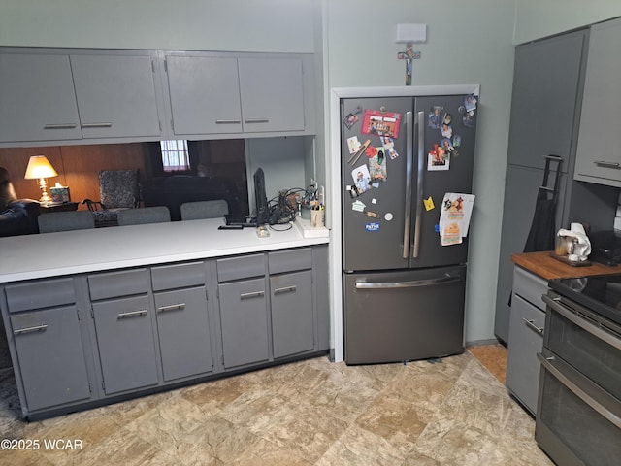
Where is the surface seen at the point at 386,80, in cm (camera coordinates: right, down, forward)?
(46, -92, 268)

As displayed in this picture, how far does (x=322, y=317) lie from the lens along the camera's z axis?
3.05m

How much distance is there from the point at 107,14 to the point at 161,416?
2374 millimetres

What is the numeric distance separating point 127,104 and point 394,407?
244cm

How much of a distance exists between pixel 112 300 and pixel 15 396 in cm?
100

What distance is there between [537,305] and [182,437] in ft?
6.61

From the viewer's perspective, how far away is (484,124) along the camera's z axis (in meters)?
2.88

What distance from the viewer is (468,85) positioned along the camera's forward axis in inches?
105

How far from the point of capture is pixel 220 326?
9.23 feet

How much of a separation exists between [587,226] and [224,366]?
229 cm

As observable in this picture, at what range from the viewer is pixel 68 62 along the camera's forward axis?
103 inches

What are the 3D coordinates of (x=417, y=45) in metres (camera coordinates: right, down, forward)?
(0.64, -1.12, 2.66)

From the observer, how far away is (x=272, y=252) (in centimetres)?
280

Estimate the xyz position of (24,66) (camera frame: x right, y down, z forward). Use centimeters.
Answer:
(-164, -96, 257)

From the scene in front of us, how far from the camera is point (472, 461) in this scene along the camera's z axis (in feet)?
7.27

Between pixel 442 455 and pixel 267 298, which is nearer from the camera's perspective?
pixel 442 455

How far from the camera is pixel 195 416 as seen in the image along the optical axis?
8.55 feet

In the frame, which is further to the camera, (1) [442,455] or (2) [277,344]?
(2) [277,344]

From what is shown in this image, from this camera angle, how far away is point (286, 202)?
3381 millimetres

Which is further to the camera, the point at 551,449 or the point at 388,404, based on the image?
the point at 388,404

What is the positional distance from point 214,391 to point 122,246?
1.08m
